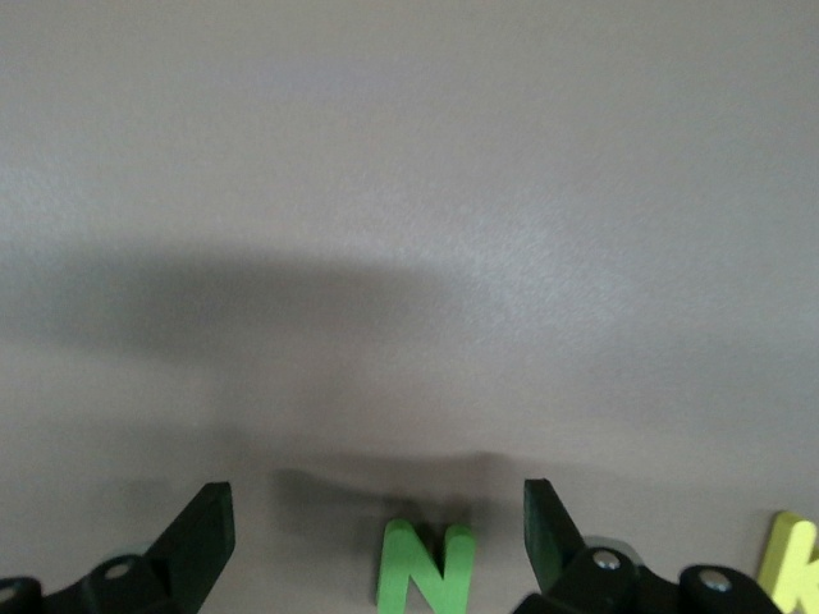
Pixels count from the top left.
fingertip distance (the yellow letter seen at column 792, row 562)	0.14 meters
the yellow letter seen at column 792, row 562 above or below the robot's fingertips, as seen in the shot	below
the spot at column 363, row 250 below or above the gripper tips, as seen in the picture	above
